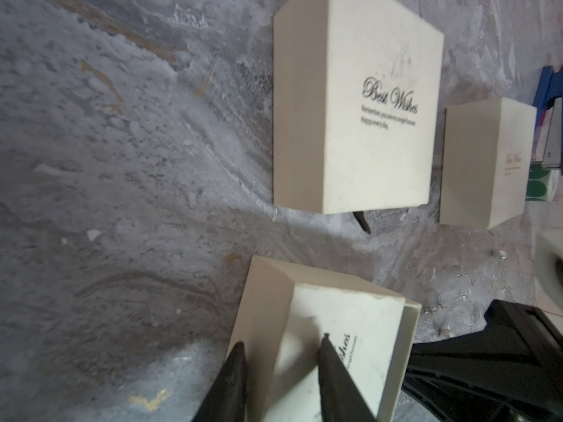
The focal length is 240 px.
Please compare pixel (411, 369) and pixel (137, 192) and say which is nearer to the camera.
Pixel (137, 192).
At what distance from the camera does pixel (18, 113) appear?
67 millimetres.
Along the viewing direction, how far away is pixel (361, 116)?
91 millimetres.
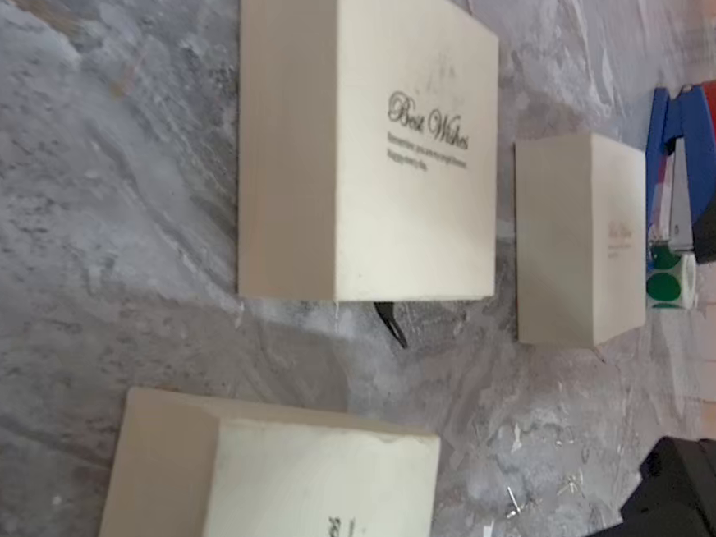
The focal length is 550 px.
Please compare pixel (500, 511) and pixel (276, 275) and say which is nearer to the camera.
Pixel (276, 275).
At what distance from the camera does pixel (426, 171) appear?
149 millimetres.
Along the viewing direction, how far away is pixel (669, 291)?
444 millimetres.
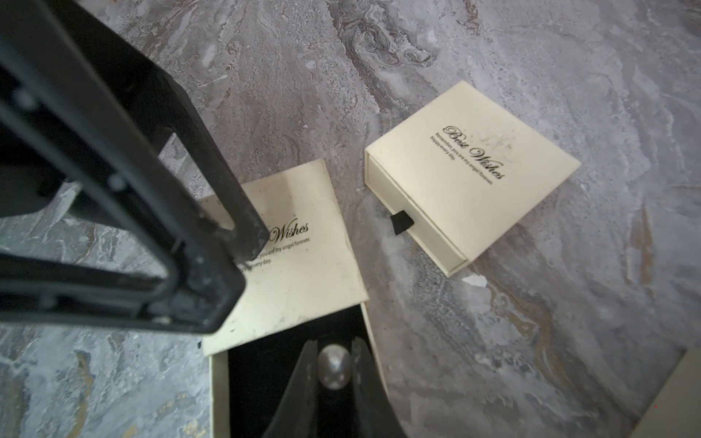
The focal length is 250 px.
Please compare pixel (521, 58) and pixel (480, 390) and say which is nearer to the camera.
Pixel (480, 390).
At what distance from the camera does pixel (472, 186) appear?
126 millimetres.
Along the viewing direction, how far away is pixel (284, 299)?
113 millimetres.
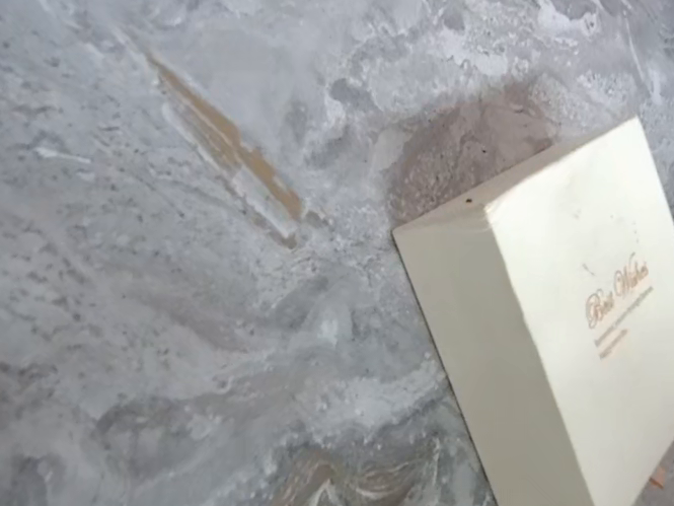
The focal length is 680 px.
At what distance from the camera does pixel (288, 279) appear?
171 millimetres.
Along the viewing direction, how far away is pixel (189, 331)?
155 millimetres.
